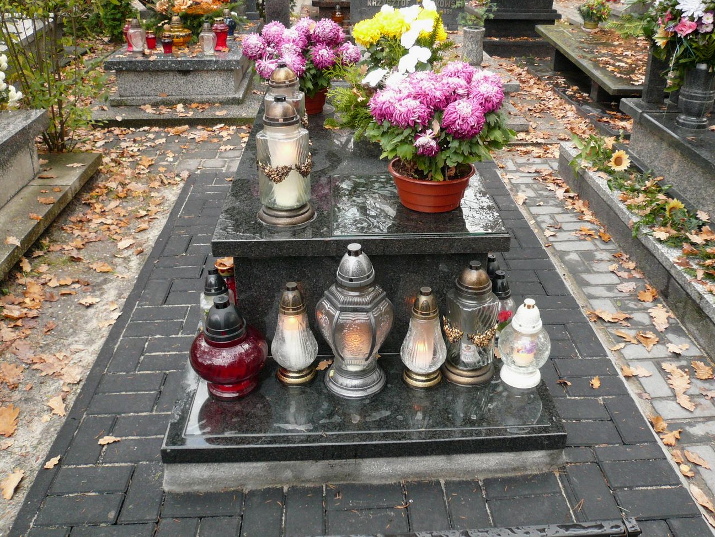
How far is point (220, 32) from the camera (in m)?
5.067
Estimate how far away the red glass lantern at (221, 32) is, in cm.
512.8
